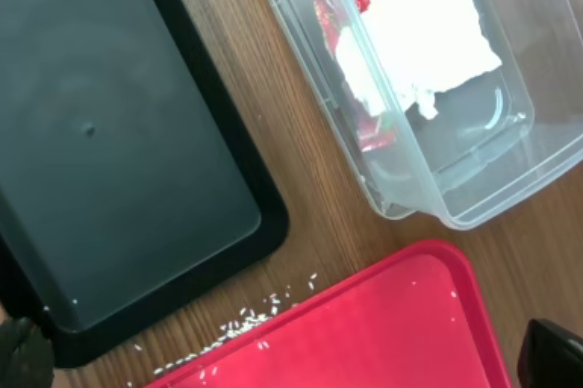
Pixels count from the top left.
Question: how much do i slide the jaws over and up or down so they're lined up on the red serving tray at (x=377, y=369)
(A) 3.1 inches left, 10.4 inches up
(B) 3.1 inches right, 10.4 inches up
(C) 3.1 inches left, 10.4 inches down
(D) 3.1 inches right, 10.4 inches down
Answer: D

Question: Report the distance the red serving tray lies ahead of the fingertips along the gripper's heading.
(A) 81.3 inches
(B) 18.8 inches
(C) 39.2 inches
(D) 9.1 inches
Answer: D

